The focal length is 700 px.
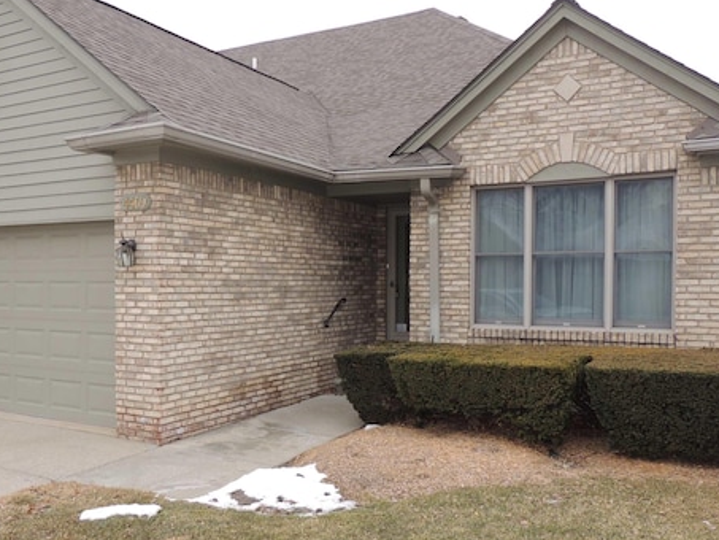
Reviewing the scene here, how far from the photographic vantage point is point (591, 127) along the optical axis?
8.33 metres

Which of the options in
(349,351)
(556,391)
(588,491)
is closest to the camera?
(588,491)

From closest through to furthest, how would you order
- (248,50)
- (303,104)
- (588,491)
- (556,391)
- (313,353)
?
(588,491)
(556,391)
(313,353)
(303,104)
(248,50)

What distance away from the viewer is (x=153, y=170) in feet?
23.5

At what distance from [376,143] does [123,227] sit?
4263mm

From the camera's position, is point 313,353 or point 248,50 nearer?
point 313,353

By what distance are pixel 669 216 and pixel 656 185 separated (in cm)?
39

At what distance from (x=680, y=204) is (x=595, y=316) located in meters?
1.53

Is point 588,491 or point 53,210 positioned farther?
point 53,210

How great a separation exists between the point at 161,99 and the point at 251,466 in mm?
4051

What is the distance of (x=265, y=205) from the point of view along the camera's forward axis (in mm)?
8856

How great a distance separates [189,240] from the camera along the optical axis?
7.54 meters

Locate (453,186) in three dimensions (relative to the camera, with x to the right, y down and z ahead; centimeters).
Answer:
(118, -105, 900)

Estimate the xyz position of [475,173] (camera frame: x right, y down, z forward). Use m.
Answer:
(1.43, -1.19, 8.84)

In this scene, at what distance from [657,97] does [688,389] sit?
3498 millimetres

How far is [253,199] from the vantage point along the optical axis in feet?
28.3

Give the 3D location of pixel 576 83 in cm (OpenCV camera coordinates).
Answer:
(251, -216, 841)

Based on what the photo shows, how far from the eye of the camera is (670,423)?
20.9 ft

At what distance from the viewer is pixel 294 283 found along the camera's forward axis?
371 inches

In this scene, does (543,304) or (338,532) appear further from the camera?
(543,304)

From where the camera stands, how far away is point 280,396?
358 inches

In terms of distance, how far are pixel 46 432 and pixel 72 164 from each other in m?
3.13

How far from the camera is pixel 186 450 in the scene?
6.96 metres
